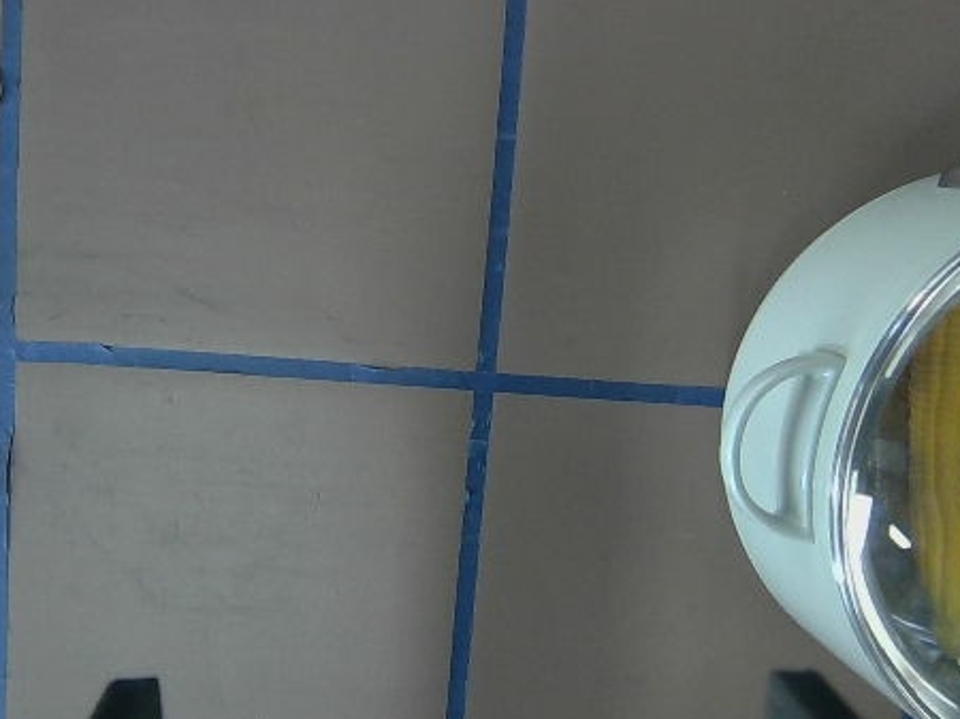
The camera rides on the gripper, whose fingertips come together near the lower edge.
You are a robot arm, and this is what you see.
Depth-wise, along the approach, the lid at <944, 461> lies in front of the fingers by 10 inches.
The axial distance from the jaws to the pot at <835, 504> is 8 inches.
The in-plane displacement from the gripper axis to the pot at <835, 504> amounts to 6 inches right and 1 inch down.
